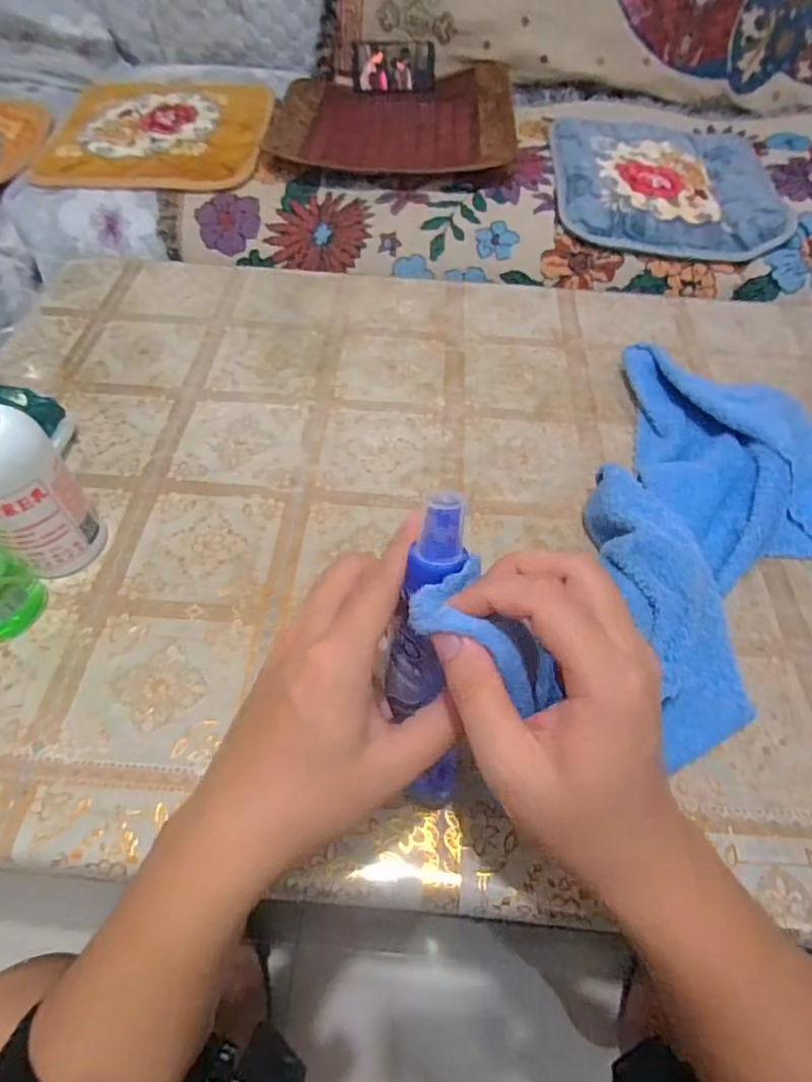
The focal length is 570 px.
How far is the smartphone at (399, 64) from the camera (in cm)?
111.7
